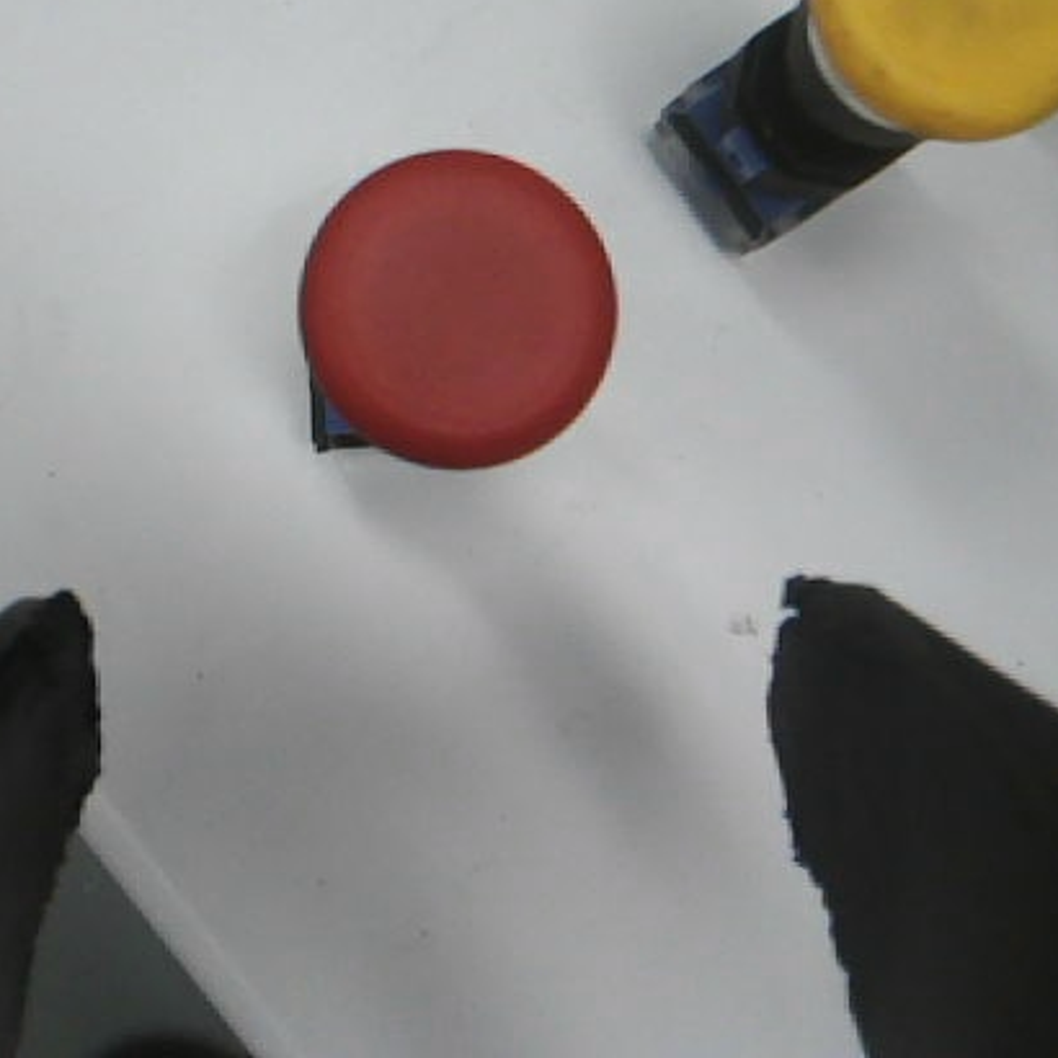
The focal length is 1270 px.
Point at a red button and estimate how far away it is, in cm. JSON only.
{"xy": [458, 298], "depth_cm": 14.7}
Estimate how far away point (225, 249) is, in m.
0.220
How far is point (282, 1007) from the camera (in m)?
0.209
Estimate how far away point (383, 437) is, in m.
0.146
